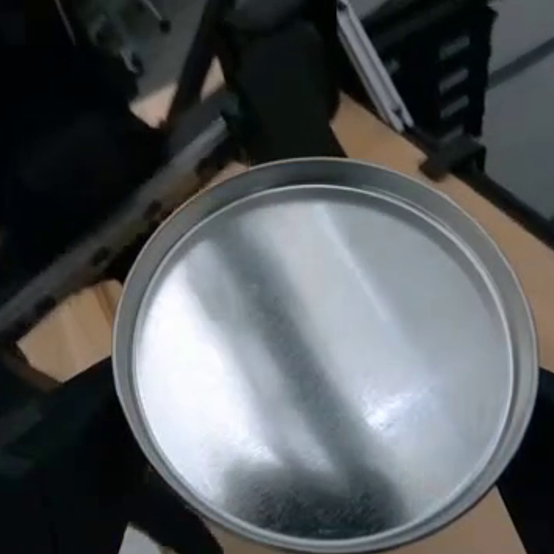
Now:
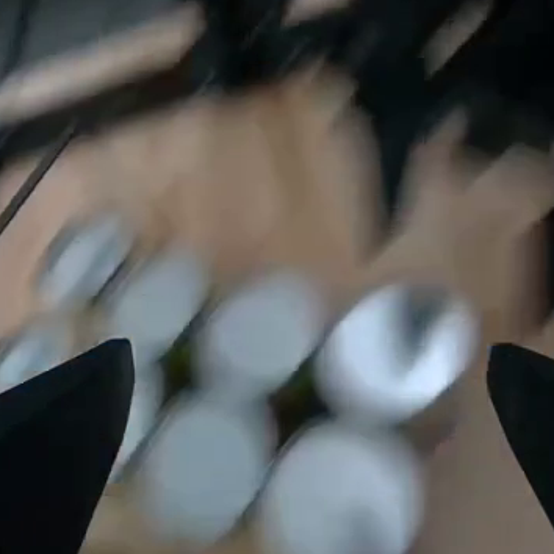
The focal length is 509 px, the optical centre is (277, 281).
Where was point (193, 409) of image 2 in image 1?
out of view
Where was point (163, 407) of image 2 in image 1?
out of view
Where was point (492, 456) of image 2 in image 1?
out of view
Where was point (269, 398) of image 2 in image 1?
out of view
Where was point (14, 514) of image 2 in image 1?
on the gripper
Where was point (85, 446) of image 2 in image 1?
on the gripper
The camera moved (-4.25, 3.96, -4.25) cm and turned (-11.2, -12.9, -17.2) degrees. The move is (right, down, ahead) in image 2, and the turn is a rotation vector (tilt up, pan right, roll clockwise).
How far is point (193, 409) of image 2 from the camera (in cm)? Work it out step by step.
Same point in image 1: out of view, so can't triangulate
Depth by eye ≈ 25.7 cm
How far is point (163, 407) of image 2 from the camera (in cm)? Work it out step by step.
Same point in image 1: out of view, so can't triangulate
Depth by eye ≈ 26.3 cm
